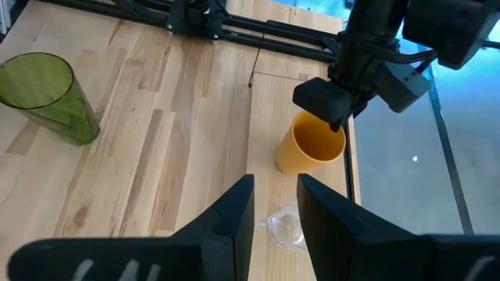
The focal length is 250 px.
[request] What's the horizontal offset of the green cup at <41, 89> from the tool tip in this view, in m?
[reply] The lateral move that lines the hand up with the green cup at <41, 89> is 0.334 m left.
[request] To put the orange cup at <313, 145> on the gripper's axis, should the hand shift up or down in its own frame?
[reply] In the gripper frame, pointing straight at the orange cup at <313, 145> requires the gripper to move down.
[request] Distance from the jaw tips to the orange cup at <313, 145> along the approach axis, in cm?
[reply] Projected onto the approach axis, the distance from the fingertips to the orange cup at <313, 145> comes to 32.4 cm.
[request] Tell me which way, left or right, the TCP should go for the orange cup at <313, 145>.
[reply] To center on the orange cup at <313, 145>, the arm must translate right.
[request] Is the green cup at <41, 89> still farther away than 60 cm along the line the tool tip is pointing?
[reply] Nope
